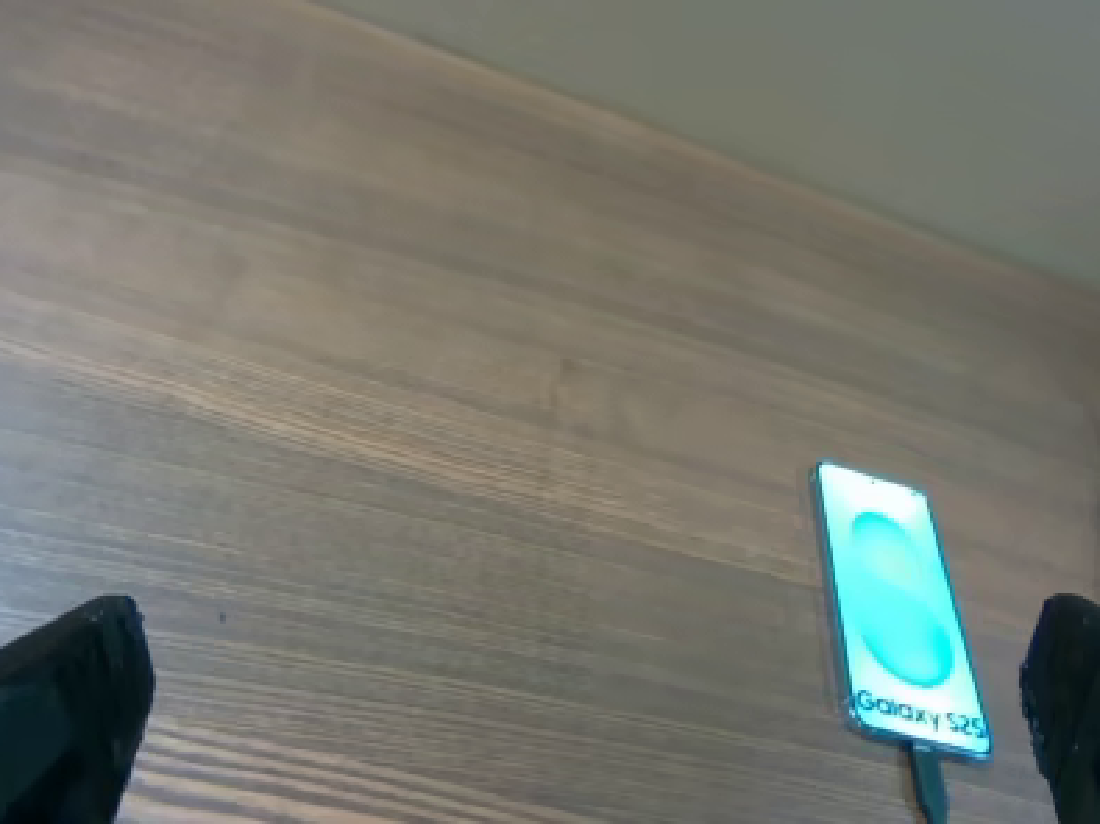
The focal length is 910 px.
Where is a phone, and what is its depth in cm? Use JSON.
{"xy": [900, 627], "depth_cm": 41.8}
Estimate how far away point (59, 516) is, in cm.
31.6
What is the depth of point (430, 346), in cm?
44.2
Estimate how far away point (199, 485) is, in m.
0.344
